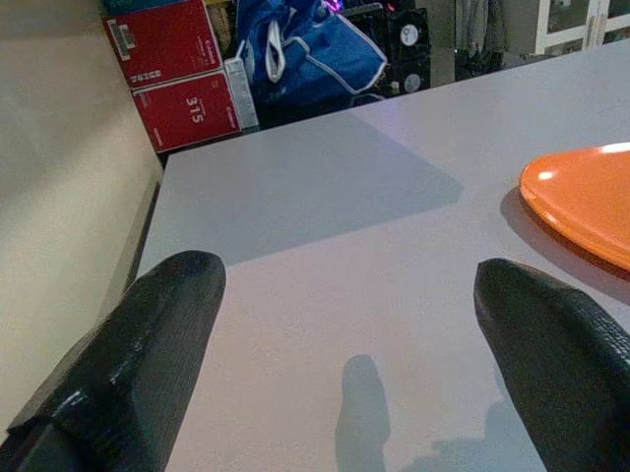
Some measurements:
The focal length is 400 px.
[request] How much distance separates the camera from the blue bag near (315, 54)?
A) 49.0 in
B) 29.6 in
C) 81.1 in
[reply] B
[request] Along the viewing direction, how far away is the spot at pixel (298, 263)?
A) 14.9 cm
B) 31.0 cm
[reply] B
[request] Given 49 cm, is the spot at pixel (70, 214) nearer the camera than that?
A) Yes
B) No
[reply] A
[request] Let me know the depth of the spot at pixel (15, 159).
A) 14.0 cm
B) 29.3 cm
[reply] B
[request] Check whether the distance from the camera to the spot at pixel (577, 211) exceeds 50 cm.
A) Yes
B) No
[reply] B
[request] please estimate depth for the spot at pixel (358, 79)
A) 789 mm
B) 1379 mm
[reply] A
